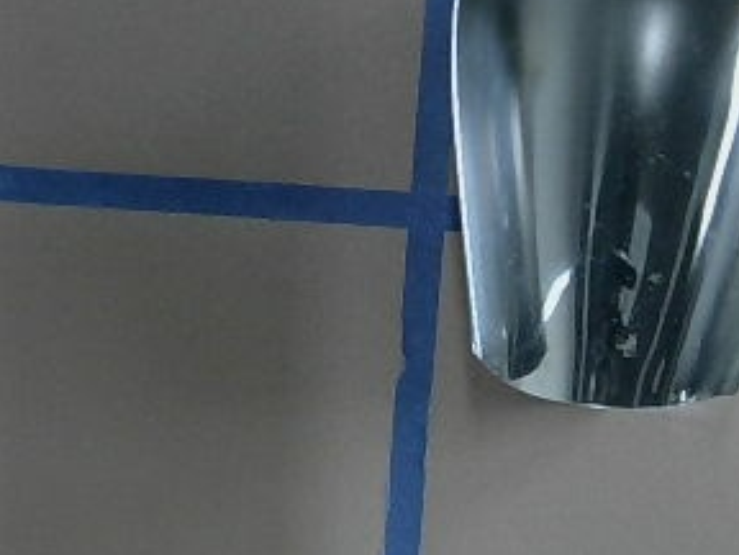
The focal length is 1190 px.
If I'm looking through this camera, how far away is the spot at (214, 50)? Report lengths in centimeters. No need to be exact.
33 cm
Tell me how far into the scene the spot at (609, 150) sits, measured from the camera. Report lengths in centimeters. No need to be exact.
29 cm
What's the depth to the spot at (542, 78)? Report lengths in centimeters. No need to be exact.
29 cm
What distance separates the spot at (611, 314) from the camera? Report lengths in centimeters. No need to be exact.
30 cm
